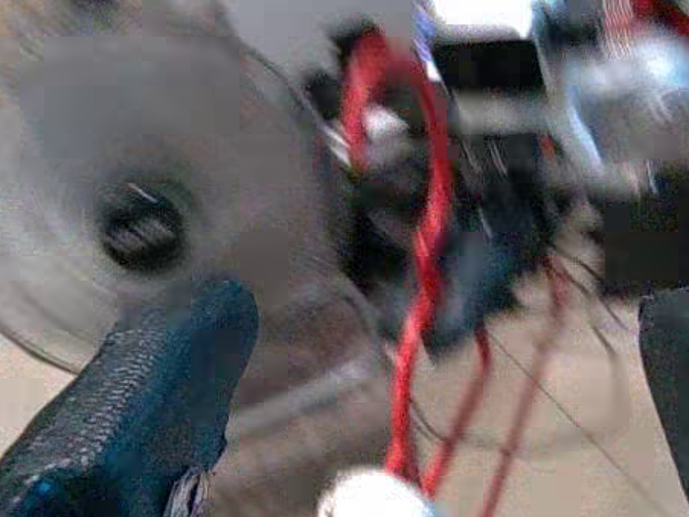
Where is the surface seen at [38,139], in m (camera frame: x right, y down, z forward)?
(-0.330, -0.128, 0.692)

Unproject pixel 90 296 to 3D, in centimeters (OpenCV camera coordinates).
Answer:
(-30.3, 4.7, 76.3)

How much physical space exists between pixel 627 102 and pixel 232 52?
565 millimetres

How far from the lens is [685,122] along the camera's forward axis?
10.14 inches

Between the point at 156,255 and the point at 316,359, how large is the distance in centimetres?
29.0

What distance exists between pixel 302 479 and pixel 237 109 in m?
0.494

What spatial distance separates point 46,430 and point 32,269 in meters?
0.747

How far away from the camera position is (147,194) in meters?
0.716

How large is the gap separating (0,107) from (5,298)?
223mm

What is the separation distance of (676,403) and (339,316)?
2.885ft

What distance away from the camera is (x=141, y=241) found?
2.368 feet

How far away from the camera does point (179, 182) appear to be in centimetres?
73.0

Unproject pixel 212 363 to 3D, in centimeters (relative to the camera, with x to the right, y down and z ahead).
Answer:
(-1.6, 1.3, 7.8)

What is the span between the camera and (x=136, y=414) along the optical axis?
0.065 metres

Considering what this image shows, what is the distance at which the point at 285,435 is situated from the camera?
831 millimetres

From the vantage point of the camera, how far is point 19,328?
781mm

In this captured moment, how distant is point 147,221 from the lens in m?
0.717

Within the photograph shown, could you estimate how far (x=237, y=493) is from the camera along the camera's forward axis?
82.7 centimetres
